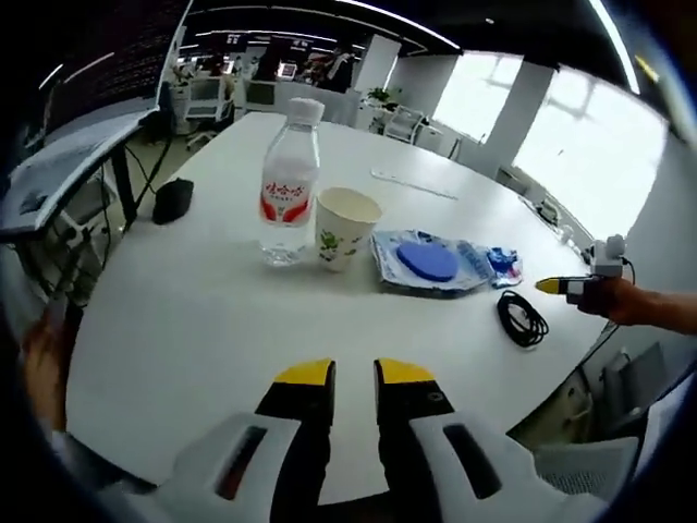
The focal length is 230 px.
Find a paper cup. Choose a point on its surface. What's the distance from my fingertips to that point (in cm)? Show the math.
Where the fingertips would meet: at (350, 348), depth ≈ 12.4 cm
Paper cup: at (340, 240), depth ≈ 23.8 cm
Ahead = object depth - fingertip depth = 23.8 - 12.4 = 11.4 cm
Right of the fingertips ≈ -1.3 cm
Down from the fingertips ≈ -7.1 cm
Total distance = sqrt(ahead^2 + right^2 + down^2) = sqrt(11.4^2 + (-1.3)^2 + (-7.1)^2) = 13.5 cm
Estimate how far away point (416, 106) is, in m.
4.09
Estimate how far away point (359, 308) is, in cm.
24.7
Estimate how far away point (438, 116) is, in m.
3.65
